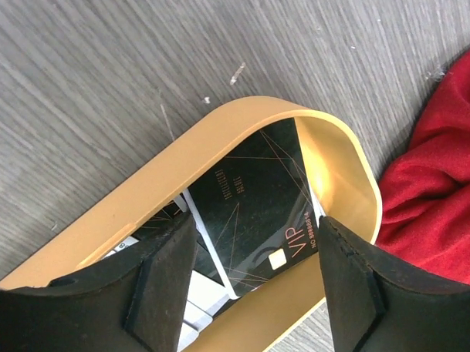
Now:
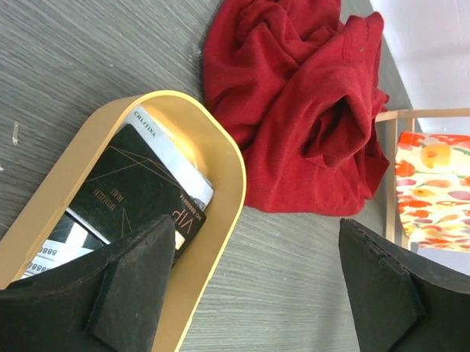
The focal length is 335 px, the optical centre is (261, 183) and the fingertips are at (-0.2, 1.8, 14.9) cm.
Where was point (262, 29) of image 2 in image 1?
out of view
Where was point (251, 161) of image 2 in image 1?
[431, 217]
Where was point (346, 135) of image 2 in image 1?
out of view
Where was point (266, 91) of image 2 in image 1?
out of view
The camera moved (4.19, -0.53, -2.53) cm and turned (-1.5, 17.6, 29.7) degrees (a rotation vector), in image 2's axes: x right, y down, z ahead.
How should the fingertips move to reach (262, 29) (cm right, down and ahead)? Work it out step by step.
Same point in image 1: out of view, so can't triangulate
Depth ≈ 22.9 cm
Right of the camera = (x - centre x) * depth / focal length = (262 - 261) * 22.9 / 335 = 0.1 cm
Down from the camera = (y - centre y) * depth / focal length = (29 - 183) * 22.9 / 335 = -10.5 cm
Offset = (right, down, depth) - fingertips = (0.1, -10.5, 22.9) - (-0.2, 1.8, 14.9) = (0.3, -12.3, 8.0) cm
Would the fingertips close on that exact spot? no
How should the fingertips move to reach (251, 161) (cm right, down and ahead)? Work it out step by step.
Same point in image 1: (431, 217)
Lens distortion: small
Corrected for the turn = (431, 217) rotated by (1.5, -17.6, -29.7) degrees = (313, 150)
Disparity in x = 313 - 251 = 62 px
Pixels from centre = 313 - 261 = 52 px
Depth = (focal length * move right - pixels from centre * move ahead) / disparity = (335 * 4.19 - 52 * (-2.53)) / 62 = (1403.65 - (-131.56)) / 62 = 1535.21 / 62 = 24.8 cm
Right of the camera = (x - centre x) * depth / focal length = (251 - 261) * 24.8 / 335 = -0.7 cm
Down from the camera = (y - centre y) * depth / focal length = (161 - 183) * 24.8 / 335 = -1.6 cm
Offset = (right, down, depth) - fingertips = (-0.7, -1.6, 24.8) - (-0.2, 1.8, 14.9) = (-0.5, -3.4, 9.9) cm
Would the fingertips close on that exact spot? no
